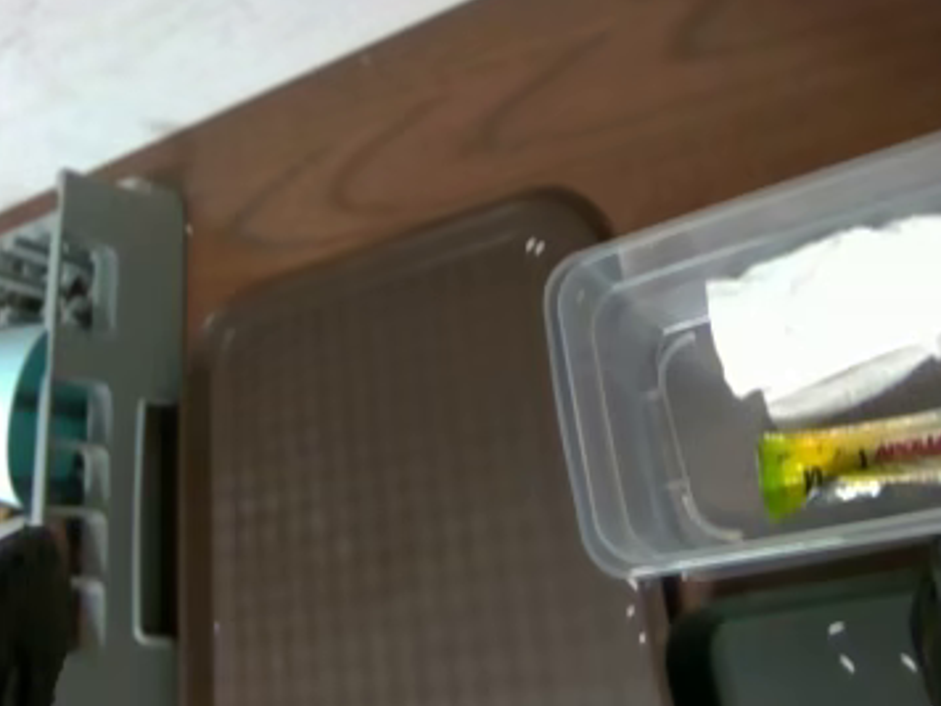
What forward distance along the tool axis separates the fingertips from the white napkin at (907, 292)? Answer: about 25.9cm
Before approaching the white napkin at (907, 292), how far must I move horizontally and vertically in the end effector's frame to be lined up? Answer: right: 17.9cm / down: 7.9cm
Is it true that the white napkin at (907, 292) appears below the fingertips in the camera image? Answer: no
